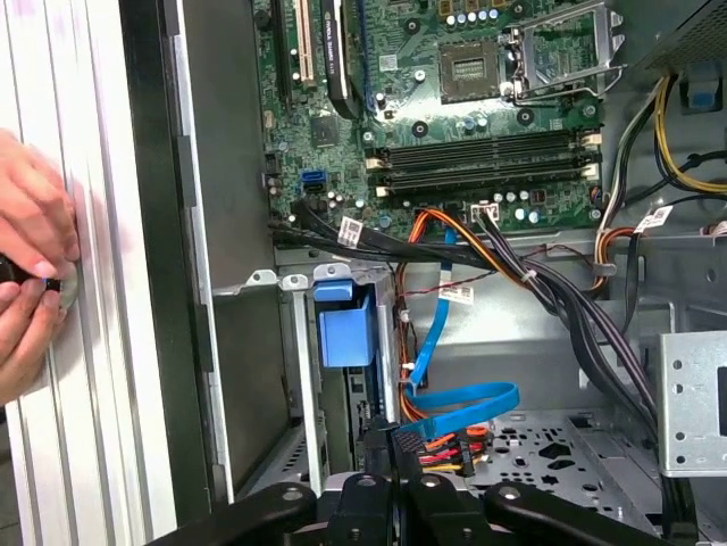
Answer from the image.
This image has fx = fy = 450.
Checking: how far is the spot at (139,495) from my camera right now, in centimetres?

Looks like 41.4 centimetres.

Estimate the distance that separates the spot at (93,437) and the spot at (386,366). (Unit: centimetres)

34.7 centimetres

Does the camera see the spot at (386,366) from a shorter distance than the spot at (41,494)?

Yes

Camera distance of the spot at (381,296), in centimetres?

That's 22.6 centimetres.

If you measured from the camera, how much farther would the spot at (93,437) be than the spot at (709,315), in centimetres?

About 21.3 centimetres further away.

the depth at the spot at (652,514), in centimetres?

Approximately 22.1 centimetres.

